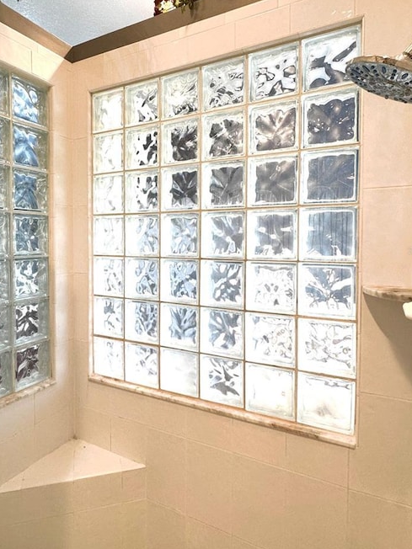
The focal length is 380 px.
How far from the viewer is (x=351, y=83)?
111cm

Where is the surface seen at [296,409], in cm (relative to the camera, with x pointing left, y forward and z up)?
(-29, 127, -43)

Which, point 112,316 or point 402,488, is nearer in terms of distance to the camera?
point 402,488

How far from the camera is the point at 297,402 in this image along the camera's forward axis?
4.17ft

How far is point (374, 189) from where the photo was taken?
109 centimetres

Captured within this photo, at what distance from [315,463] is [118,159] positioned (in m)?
1.30

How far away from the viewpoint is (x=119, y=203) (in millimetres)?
1521

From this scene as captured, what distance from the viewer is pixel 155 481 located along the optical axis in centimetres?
149

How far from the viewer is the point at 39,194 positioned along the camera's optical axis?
147 cm

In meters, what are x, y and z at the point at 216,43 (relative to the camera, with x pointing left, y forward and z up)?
(-0.03, 1.26, 0.80)

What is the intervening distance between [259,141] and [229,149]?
11 cm

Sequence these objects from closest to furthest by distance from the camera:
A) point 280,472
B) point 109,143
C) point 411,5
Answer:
point 411,5, point 280,472, point 109,143

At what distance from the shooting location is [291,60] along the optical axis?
1.19 metres

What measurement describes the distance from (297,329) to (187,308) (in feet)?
1.34

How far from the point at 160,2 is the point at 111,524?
6.62ft

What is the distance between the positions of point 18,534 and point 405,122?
6.03ft

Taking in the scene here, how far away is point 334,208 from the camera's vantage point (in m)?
1.17

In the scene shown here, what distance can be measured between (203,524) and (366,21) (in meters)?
1.71

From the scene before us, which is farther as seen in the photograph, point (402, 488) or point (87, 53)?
point (87, 53)

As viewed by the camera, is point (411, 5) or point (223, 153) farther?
point (223, 153)

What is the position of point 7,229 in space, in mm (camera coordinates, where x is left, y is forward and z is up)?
(738, 1342, 168)

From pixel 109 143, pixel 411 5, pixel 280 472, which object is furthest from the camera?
pixel 109 143

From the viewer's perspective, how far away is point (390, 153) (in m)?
1.07
